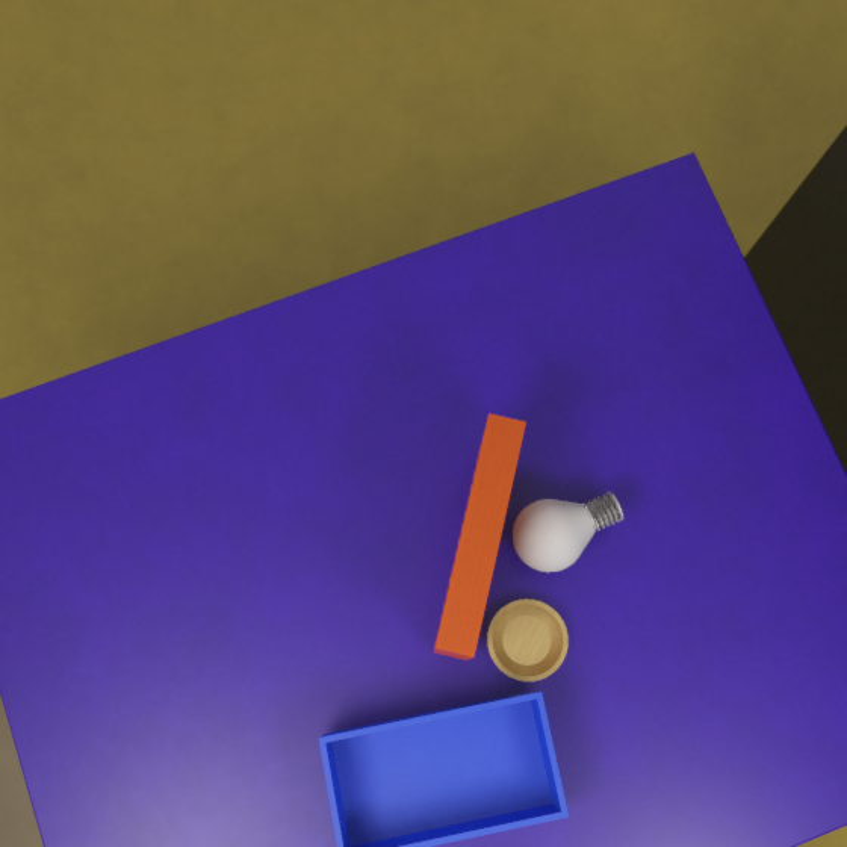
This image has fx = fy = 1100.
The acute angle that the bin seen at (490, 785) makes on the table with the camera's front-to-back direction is 78°.
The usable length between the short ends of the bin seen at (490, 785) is 16 cm.
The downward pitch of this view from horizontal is 77°.
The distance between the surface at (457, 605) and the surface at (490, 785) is 18 cm.
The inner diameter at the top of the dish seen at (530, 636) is 6 cm.
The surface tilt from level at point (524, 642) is 0°.
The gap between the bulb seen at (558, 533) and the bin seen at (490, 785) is 9 cm.
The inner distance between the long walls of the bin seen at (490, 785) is 8 cm.
